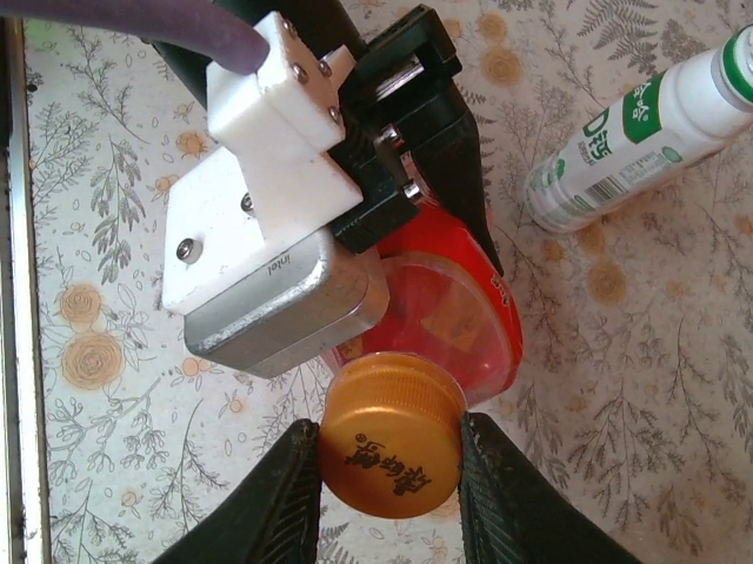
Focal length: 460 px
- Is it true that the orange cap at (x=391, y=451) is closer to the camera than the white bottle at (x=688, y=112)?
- Yes
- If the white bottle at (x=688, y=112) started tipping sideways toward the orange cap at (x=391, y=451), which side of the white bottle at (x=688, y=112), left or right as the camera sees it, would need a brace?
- Left
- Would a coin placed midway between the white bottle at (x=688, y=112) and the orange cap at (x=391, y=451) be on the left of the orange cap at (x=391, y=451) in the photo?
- No
